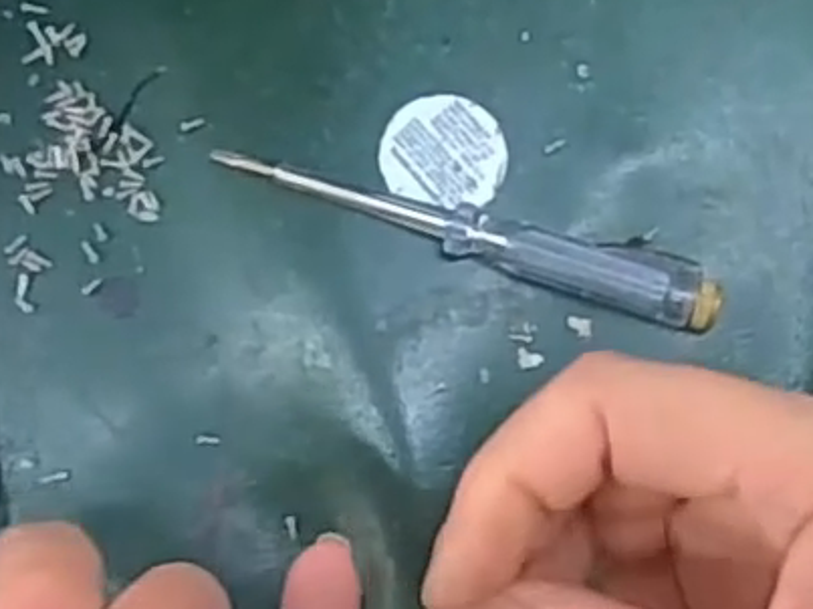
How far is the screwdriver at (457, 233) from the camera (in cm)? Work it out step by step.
Edge pixels: (212, 151), (719, 315)
True size across the view ≈ 14.4 cm
Size in the image = √((719 − 212)² + (315 − 151)²) = 533 px
Focal length ≈ 1180 px
Distance = focal length × true size / size in the image = 1180 × 14.4 / 533 = 31.9 cm
